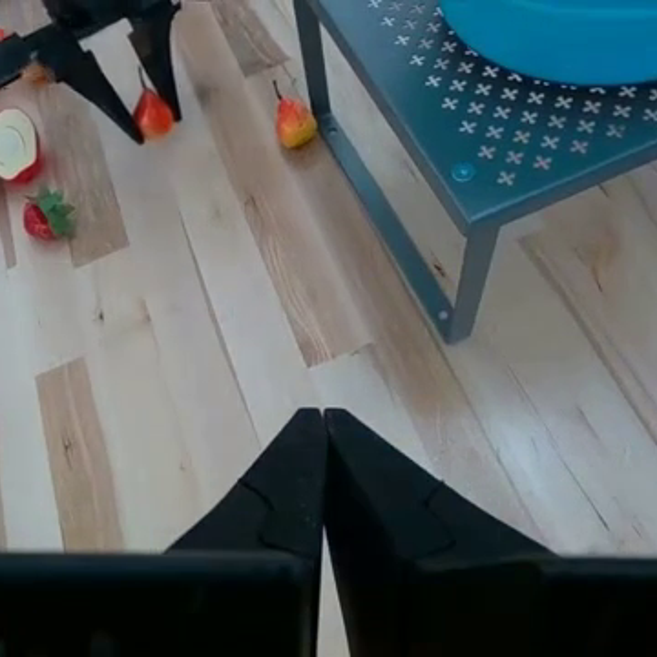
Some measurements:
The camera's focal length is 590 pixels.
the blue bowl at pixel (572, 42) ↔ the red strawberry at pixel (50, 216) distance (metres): 0.351
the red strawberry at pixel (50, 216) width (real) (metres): 0.035
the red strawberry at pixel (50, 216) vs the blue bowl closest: blue bowl
